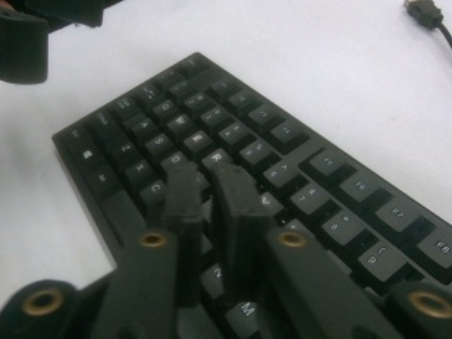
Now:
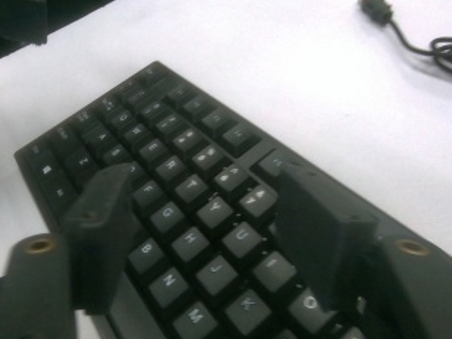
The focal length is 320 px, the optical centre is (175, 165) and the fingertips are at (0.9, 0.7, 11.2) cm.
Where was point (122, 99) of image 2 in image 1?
[163, 88]
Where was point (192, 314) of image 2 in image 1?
[245, 307]
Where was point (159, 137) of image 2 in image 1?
[203, 128]
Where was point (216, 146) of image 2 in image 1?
[263, 141]
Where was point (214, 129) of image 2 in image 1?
[261, 125]
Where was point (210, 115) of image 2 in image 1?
[256, 110]
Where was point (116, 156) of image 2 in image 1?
[160, 145]
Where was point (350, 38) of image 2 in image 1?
[395, 42]
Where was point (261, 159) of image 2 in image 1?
[311, 157]
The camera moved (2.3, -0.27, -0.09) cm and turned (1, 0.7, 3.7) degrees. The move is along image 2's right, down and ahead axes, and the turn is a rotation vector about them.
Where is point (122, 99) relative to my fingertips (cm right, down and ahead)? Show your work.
In image 1: (163, 88)
Lens distortion: small
Corrected for the turn = (163, 88) rotated by (-1, -0.7, -3.7) degrees = (154, 95)
Parallax in x = 154 − 122 = 32 px
Pixels from centre = 154 − 175 = -21 px
Depth = (focal length × move right − pixels from centre × move ahead) / parallax = (320 × 2.3 − (-21) × (-0.09)) / 32 = (736 − 1.89) / 32 = 734.11 / 32 = 22.9 cm
Right of the camera = (x − centre x) × depth / focal length = (122 − 175) × 22.9 / 320 = -3.8 cm
Down from the camera = (y − centre y) × depth / focal length = (99 − 165) × 22.9 / 320 = -4.7 cm
Offset = (right, down, depth) − fingertips = (-3.8, -4.7, 22.9) − (0.9, 0.7, 11.2) = (-4.7, -5.4, 11.7) cm
Would the fingertips close on that exact spot? no
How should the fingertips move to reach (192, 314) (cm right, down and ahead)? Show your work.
In image 1: (245, 307)
Lens distortion: small
Corrected for the turn = (245, 307) rotated by (-1, -0.7, -3.7) degrees = (251, 309)
Parallax in x = 251 − 192 = 59 px
Pixels from centre = 251 − 175 = 76 px
Depth = (focal length × move right − pixels from centre × move ahead) / parallax = (320 × 2.3 − 76 × (-0.09)) / 59 = (736 − (-6.84)) / 59 = 742.84 / 59 = 12.6 cm
Right of the camera = (x − centre x) × depth / focal length = (192 − 175) × 12.6 / 320 = 0.7 cm
Down from the camera = (y − centre y) × depth / focal length = (314 − 165) × 12.6 / 320 = 5.9 cm
Offset = (right, down, depth) − fingertips = (0.7, 5.9, 12.6) − (0.9, 0.7, 11.2) = (-0.2, 5.2, 1.4) cm
Would the fingertips close on that exact spot? no
